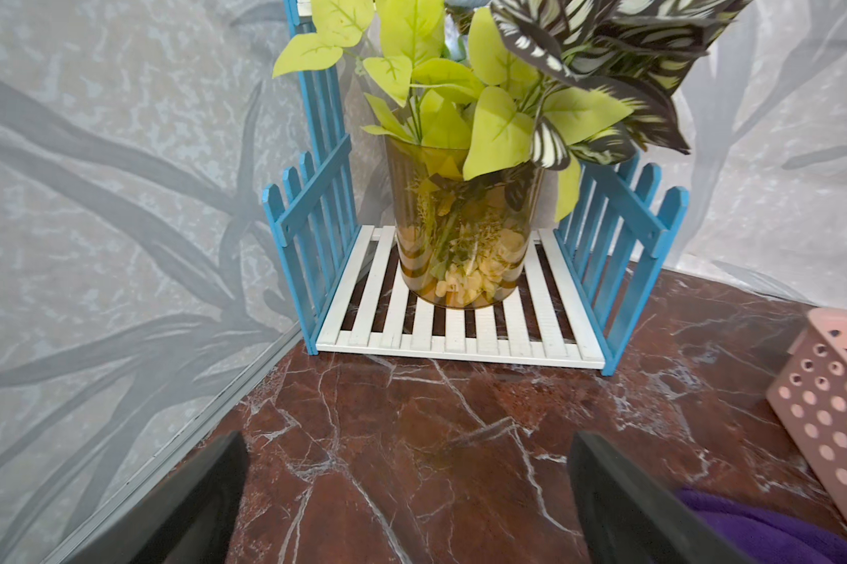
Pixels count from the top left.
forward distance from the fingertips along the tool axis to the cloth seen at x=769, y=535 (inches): 1.7
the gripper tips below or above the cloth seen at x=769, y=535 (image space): above
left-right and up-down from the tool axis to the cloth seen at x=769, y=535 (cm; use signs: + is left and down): -20.6, 12.9
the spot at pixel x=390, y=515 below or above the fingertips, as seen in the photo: below
